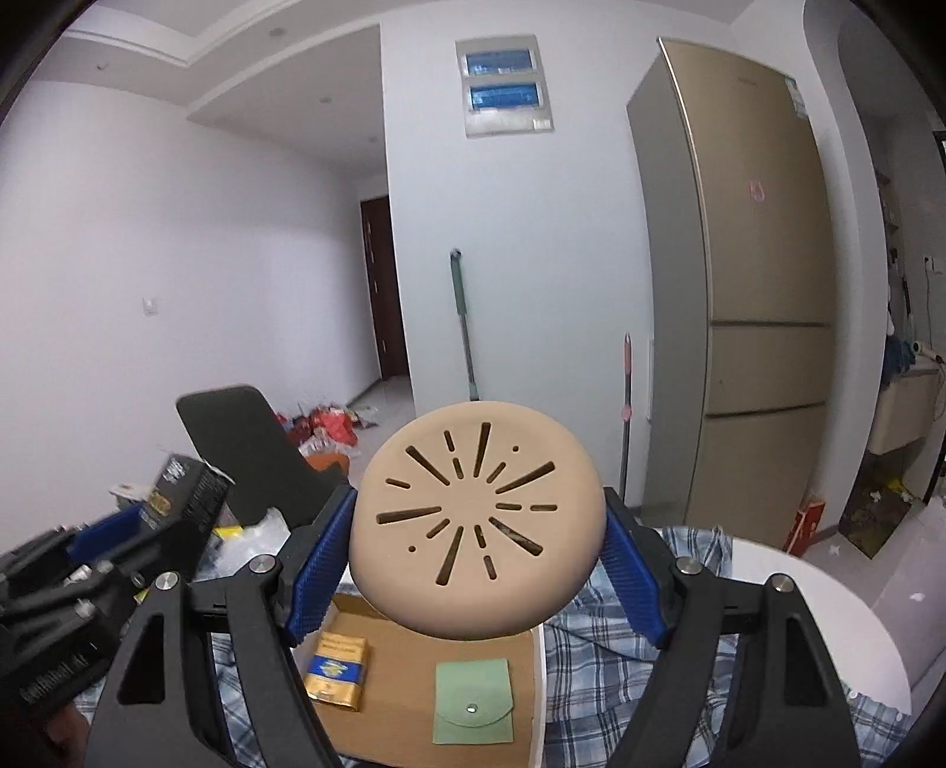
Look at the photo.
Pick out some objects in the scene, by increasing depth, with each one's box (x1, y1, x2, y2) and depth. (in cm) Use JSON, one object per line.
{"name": "yellow and blue packet", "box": [305, 632, 368, 711], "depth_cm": 25.6}
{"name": "white plastic bag", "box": [216, 509, 290, 577], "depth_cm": 44.1}
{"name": "dark gray chair", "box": [177, 385, 346, 530], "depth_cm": 86.3}
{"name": "red plastic bag", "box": [316, 410, 358, 447], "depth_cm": 239.9}

